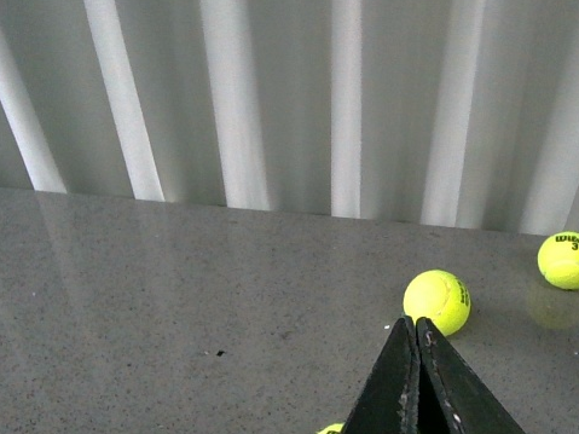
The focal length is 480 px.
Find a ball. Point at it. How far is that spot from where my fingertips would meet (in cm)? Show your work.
Where the fingertips would meet: at (404, 337), depth ≈ 10.2 cm
Ball: at (568, 258), depth ≈ 55.0 cm
Ahead = object depth − fingertip depth = 55.0 − 10.2 = 44.8 cm
Right of the fingertips ≈ 22.7 cm
Down from the fingertips ≈ 0.4 cm
Straight-line distance = √(ahead² + right² + down²) = √(44.8² + 22.7² + 0.4²) = 50.2 cm
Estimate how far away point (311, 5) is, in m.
0.56
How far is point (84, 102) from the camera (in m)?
0.66
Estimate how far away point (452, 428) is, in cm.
6.9
